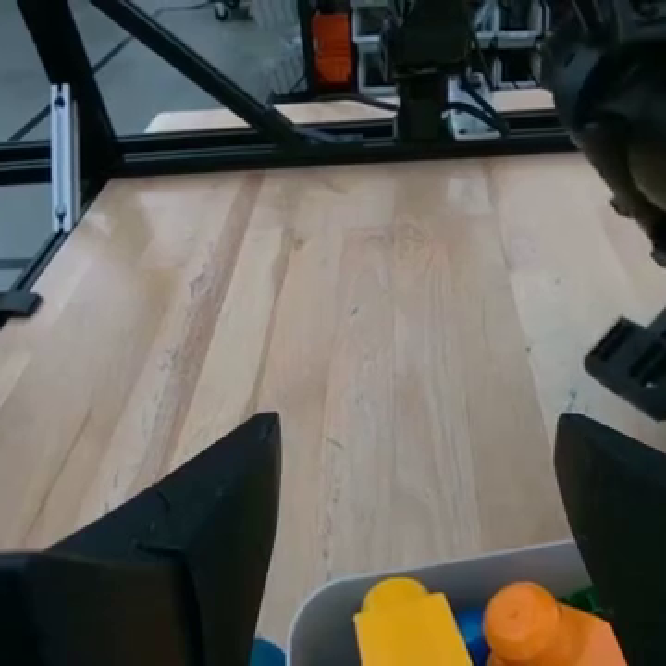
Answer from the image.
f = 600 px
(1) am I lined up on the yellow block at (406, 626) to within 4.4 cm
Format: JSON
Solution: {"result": false}
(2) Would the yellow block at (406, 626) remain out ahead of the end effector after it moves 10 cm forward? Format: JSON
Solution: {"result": false}
